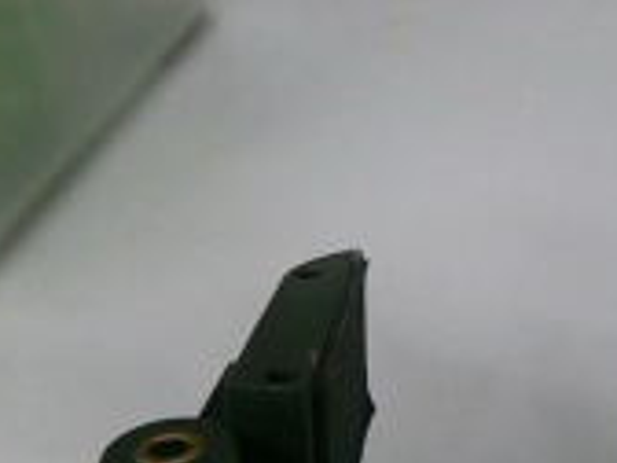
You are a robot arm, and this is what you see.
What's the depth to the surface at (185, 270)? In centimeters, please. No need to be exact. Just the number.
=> 19
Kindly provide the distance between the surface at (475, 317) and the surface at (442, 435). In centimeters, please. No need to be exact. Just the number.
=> 3
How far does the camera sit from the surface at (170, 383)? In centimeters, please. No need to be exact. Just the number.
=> 17
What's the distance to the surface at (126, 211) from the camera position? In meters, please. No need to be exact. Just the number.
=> 0.20
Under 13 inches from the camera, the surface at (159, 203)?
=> yes
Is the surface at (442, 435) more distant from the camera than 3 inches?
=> yes
